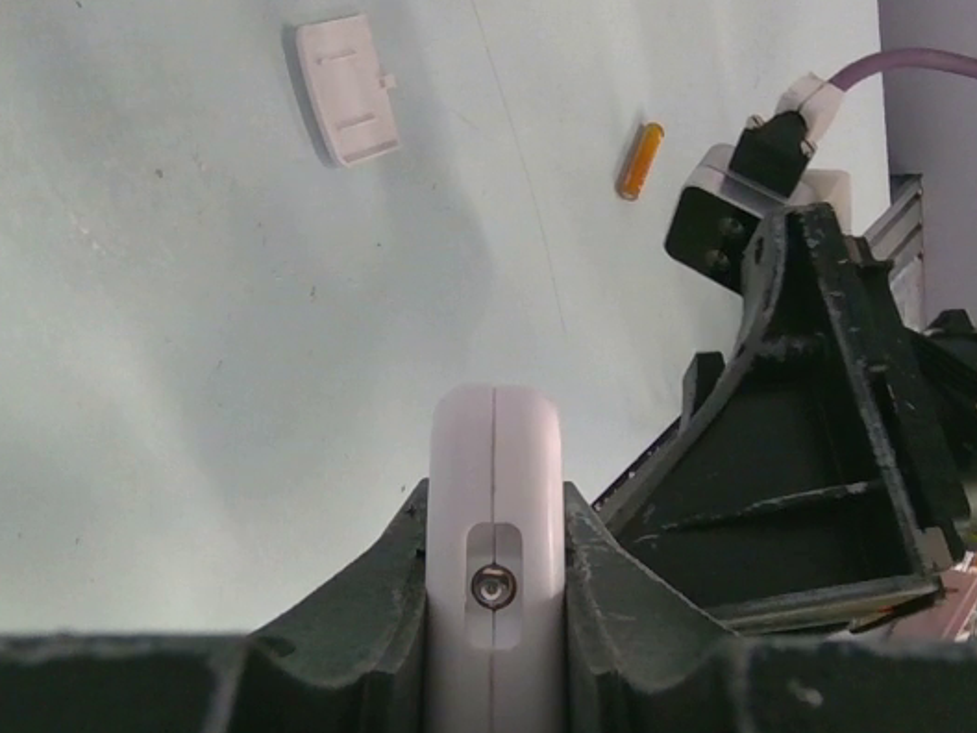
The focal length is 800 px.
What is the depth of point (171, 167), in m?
0.25
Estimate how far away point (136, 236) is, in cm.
24.7
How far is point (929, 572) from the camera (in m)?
0.17
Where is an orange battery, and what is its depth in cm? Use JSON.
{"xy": [650, 136], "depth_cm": 41.9}
